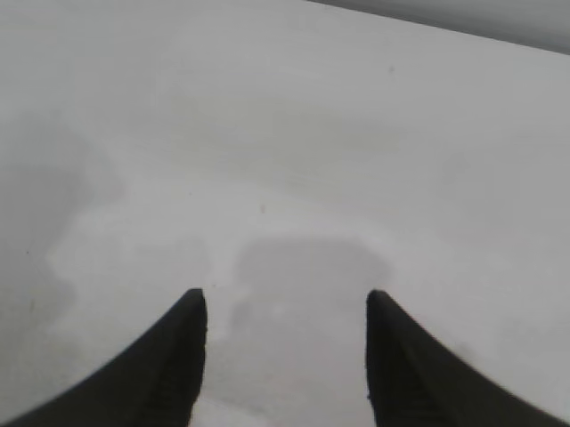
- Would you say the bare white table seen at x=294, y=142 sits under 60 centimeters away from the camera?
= Yes.
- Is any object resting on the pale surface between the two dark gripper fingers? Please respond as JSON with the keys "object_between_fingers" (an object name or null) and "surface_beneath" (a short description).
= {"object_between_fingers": null, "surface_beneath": "pale grey surface"}
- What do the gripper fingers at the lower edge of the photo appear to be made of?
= The fingers appear to be made of a dark plastic or rubber-like material.
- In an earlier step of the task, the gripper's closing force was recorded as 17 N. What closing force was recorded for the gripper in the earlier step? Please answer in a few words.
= A force of 17 N.
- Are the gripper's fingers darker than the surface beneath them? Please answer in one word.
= Yes
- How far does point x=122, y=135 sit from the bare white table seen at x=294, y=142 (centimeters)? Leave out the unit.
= 10.4
